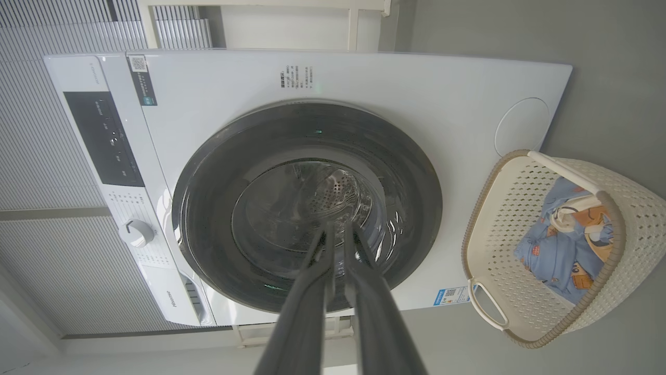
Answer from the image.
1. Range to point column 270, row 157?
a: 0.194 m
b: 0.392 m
b
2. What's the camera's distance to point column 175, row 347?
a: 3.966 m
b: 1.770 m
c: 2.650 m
b
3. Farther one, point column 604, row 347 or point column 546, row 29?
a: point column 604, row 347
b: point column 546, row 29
b
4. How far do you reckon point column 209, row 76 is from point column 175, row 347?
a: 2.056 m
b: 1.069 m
a
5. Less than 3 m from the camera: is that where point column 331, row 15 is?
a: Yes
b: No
a
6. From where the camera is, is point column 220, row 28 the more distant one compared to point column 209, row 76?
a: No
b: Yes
b
